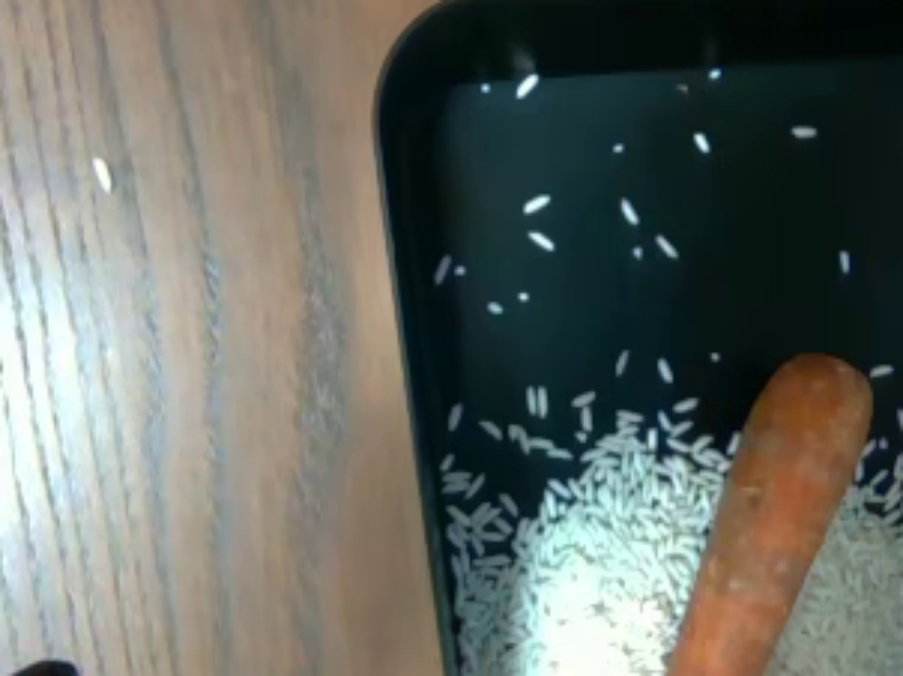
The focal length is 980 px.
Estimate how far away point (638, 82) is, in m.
0.23
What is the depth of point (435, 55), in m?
0.20
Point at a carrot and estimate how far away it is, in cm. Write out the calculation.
Location: (808, 429)
Edges: (695, 593), (783, 625)
Size in pixels = sqrt((783 - 695)^2 + (625 - 593)^2) = 94 px
Physical size ≈ 2.1 cm
Depth = focal length * physical size / size in pixels = 980 * 2.1 / 94 = 21.9 cm
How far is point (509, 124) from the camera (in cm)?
22.5
